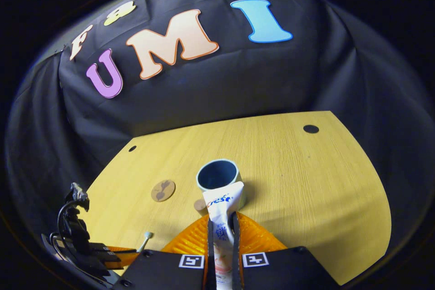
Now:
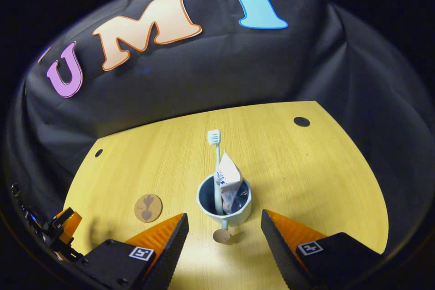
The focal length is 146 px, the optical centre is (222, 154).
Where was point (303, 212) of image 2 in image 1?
[293, 208]
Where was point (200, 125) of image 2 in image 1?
[220, 131]
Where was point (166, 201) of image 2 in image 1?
[179, 185]
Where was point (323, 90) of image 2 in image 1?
[339, 99]
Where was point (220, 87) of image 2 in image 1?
[240, 98]
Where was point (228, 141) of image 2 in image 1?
[240, 144]
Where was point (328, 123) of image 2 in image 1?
[338, 130]
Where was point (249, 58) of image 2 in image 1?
[263, 71]
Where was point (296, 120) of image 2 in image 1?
[306, 127]
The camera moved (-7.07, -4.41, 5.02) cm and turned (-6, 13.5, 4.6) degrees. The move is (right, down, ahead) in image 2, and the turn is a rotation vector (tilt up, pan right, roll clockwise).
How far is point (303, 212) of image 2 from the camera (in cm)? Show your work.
Match in image 1: (293, 208)
Lens distortion: too large to triangulate
Depth by eye ≈ 22.8 cm
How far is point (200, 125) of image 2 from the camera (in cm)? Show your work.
Match in image 1: (220, 131)
Lens distortion: small
Corrected for the turn = (220, 131) rotated by (6, -13.5, -4.6) degrees = (182, 116)
Shift in x = 182 − 200 = -18 px
Pixels from centre = 182 − 222 = -40 px
Depth = (focal length × move right − pixels from centre × move ahead) ÷ shift = (146 × (-7.07) − (-40) × 5.02) ÷ (-18) = (-1032.22 − (-200.8)) ÷ (-18) = -831.42 ÷ (-18) = 46.2 cm
